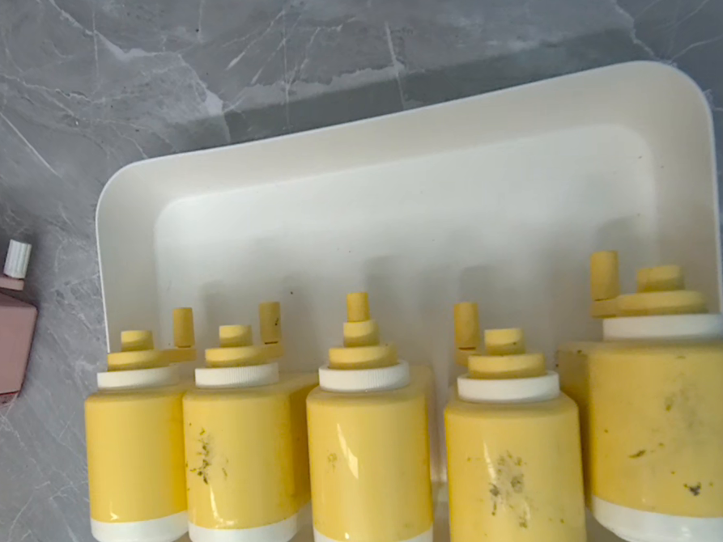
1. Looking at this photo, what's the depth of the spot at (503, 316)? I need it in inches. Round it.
Maybe 11 inches.
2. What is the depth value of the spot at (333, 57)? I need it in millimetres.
Depth: 299 millimetres.
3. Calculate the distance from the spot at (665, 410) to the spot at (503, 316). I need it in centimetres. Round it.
The distance is about 10 centimetres.
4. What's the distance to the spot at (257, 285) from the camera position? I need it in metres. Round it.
The spot at (257, 285) sits about 0.29 metres away.
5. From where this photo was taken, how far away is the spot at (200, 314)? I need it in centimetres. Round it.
The camera is 30 centimetres from the spot at (200, 314).
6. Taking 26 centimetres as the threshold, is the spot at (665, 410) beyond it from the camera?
nope
